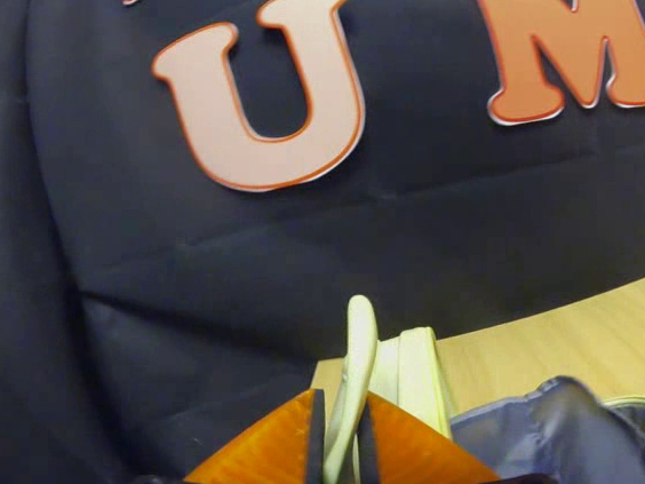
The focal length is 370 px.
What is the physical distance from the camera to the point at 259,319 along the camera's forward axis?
672mm

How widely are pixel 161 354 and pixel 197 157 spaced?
456 mm

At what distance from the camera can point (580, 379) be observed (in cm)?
42.3

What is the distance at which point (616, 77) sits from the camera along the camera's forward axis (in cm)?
41.1

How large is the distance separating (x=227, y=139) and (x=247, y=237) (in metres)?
0.186

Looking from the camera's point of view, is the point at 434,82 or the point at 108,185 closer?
the point at 434,82

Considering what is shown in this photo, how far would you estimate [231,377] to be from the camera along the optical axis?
2.346 feet

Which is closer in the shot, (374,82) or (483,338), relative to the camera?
(374,82)

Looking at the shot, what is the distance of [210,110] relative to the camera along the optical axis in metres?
0.510

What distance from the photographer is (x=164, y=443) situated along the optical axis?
63.6 cm

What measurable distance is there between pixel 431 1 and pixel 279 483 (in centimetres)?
59.9

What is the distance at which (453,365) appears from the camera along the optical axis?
0.591 meters

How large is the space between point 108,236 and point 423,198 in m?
0.572

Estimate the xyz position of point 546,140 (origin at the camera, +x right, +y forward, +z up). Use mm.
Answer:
(353, 482, 183)

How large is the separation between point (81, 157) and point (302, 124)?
1.372 ft

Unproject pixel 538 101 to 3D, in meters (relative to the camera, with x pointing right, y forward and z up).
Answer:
(0.331, 0.455, 0.247)

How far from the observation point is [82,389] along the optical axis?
0.519m

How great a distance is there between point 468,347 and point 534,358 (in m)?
0.135

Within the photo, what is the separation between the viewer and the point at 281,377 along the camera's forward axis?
731 millimetres

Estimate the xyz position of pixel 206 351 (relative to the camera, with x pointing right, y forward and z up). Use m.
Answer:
(-0.242, 0.703, -0.258)
